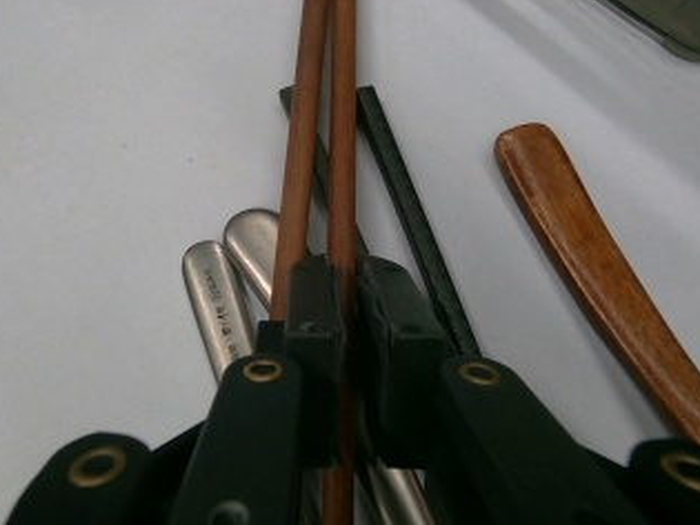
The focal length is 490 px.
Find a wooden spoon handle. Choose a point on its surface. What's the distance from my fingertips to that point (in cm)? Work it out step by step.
Where the fingertips would meet: pixel (333, 286), depth ≈ 11.2 cm
Wooden spoon handle: pixel (590, 259), depth ≈ 11.3 cm
Forward = object depth - fingertip depth = 11.3 - 11.2 = 0.1 cm
Right of the fingertips ≈ 6.1 cm
Down from the fingertips ≈ -0.6 cm
Distance = √(forward² + right² + down²) = √(0.1² + 6.1² + (-0.6)²) = 6.1 cm
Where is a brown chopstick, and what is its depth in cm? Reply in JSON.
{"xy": [341, 125], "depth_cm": 11.7}
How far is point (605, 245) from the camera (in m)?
0.114
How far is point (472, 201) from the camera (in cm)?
12.7
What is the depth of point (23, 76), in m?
0.160
